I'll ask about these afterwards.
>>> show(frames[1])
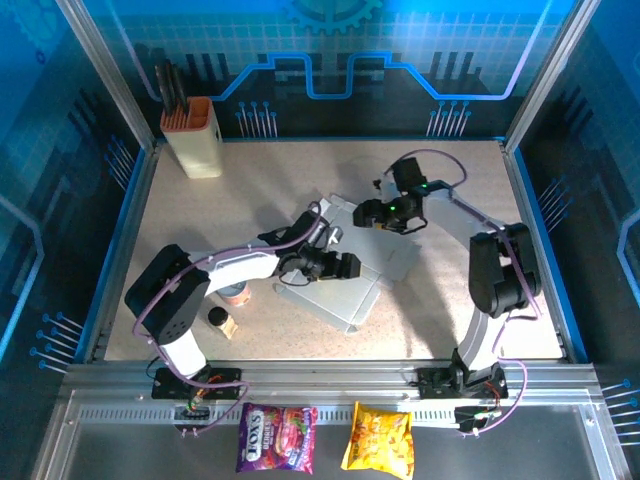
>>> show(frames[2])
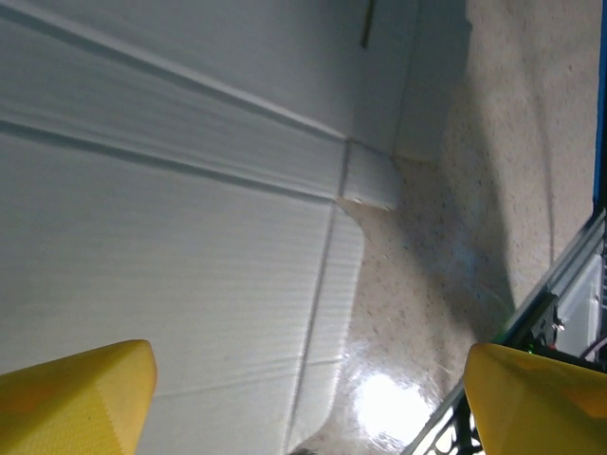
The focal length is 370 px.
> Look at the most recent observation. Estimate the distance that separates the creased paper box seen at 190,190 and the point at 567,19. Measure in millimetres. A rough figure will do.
394
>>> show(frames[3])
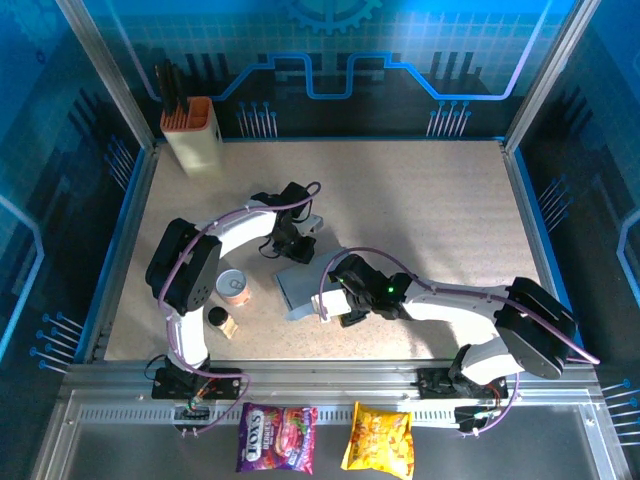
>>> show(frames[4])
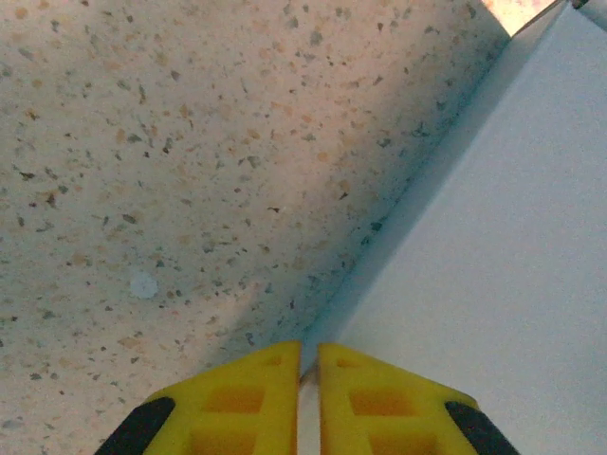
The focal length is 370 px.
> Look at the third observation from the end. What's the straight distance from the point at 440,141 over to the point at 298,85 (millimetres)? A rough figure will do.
117
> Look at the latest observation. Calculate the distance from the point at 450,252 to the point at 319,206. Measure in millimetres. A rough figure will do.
39
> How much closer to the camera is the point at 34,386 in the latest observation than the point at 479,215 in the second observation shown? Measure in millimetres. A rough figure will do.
176
